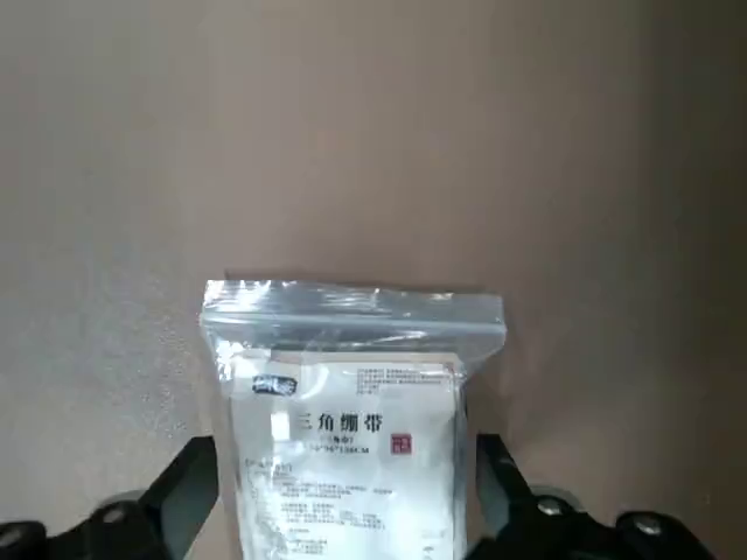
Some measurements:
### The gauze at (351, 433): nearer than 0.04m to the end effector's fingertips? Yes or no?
Yes

